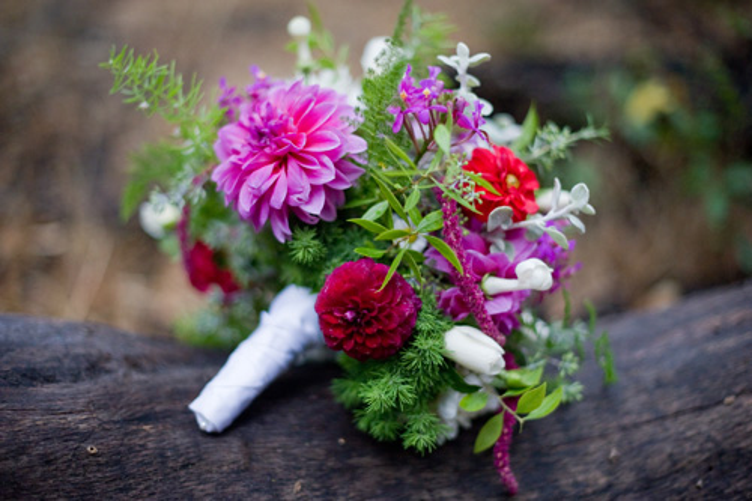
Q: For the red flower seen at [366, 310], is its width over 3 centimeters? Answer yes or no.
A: Yes
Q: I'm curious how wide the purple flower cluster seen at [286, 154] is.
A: Roughly 9.4 centimeters
